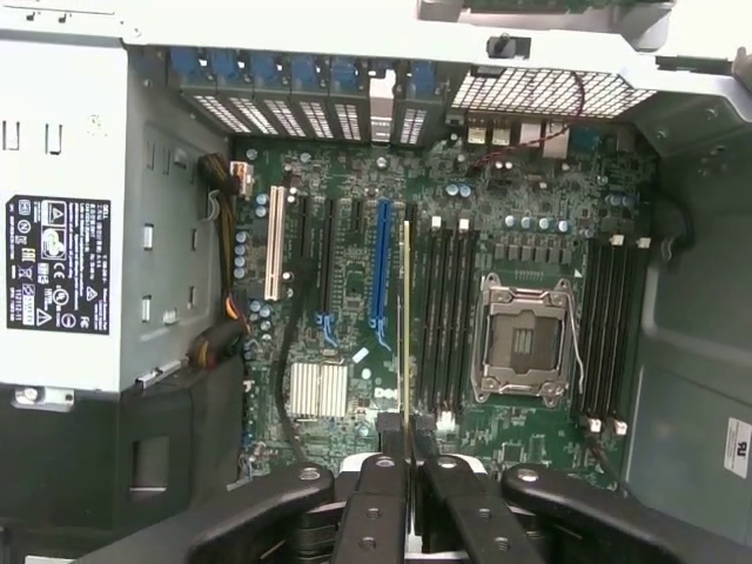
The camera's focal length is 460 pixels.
### What's the small heatsink's width?
I'd put it at 4 cm.

### What is the Euclidean distance between the empty processor socket at (524, 338) and the motherboard at (354, 294)?
Roughly 14 cm in a straight line.

### At what distance from the camera does the motherboard appear?
That's 36 cm.

### Estimate depth: the empty processor socket.
Somewhere near 36 cm.

